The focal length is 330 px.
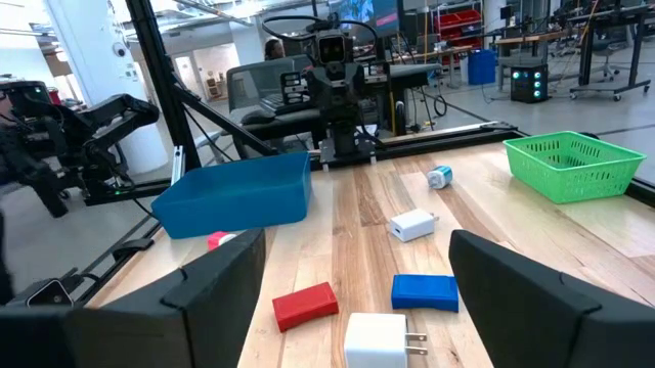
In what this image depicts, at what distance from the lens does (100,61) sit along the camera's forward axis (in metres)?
3.402

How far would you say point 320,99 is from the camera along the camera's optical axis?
1.790ft

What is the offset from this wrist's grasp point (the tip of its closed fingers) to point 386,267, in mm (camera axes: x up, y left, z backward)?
(-78, -59, -284)

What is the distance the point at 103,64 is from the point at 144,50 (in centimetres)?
351.5

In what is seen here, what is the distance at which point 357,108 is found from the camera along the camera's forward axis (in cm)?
71.8

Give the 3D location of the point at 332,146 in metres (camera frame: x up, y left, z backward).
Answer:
(0.097, -0.010, -0.822)

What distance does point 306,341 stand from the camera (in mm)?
309

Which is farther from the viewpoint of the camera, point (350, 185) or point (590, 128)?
point (590, 128)

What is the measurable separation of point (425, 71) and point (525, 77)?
3361 mm

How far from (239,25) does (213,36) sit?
0.324m

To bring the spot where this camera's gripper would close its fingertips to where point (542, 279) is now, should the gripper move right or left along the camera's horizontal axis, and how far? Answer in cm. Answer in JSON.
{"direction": "right", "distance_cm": 3.5}

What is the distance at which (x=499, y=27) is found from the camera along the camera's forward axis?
155.79 inches

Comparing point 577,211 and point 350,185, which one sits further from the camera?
point 350,185

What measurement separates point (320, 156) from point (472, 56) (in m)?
4.277

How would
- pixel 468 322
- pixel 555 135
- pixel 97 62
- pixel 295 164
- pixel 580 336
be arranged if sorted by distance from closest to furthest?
pixel 580 336 → pixel 468 322 → pixel 555 135 → pixel 295 164 → pixel 97 62

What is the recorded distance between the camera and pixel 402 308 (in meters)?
0.325

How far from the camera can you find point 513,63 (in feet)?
12.693

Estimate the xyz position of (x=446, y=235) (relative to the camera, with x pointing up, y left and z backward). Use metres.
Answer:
(-0.065, -0.155, -0.431)

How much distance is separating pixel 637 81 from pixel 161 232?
15.802 ft

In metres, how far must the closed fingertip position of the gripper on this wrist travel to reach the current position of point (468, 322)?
0.245

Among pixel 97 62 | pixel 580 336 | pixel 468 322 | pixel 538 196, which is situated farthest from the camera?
pixel 97 62

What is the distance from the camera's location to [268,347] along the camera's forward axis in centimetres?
31.0

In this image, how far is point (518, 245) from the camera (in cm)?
38.5

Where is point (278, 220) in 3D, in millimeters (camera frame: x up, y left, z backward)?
(-55, 79, -533)

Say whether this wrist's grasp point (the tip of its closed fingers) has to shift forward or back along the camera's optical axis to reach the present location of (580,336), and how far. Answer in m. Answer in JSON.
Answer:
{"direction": "back", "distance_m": 0.051}

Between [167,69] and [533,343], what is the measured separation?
0.784 meters

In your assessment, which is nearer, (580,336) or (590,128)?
(580,336)
